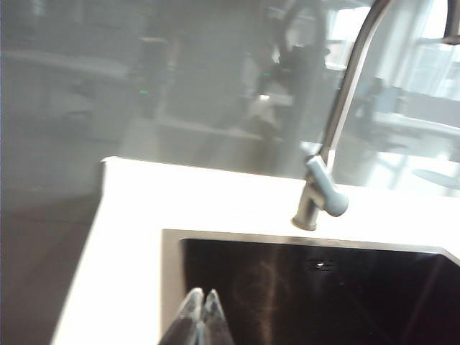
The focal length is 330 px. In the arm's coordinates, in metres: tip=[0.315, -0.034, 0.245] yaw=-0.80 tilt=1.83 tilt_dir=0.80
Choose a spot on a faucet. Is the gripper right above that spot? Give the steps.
Faucet: pixel (327, 165)
Going straight down, the gripper lands: below the image
Gap right in the image ≈ 0.159 m
Gap up in the image ≈ 0.418 m
Image right, in the arm's axes = (cos(yaw), sin(yaw)) = (cos(-0.80), sin(-0.80)) = (0.697, -0.717)
Image up, in the arm's axes = (-sin(yaw), cos(yaw)) = (0.717, 0.697)
Move = gap right * image right + gap up * image up = 0.159 * (0.697, -0.717) + 0.418 * (0.717, 0.697) = (0.411, 0.177) m
Goal = tip + move = (0.315, -0.034) + (0.411, 0.177) = (0.726, 0.143) m
Distance to move = sqrt(0.411^2 + 0.177^2) = 0.447 m
Lined up (within 0.02 m)? 0.447 >= 0.02, so no
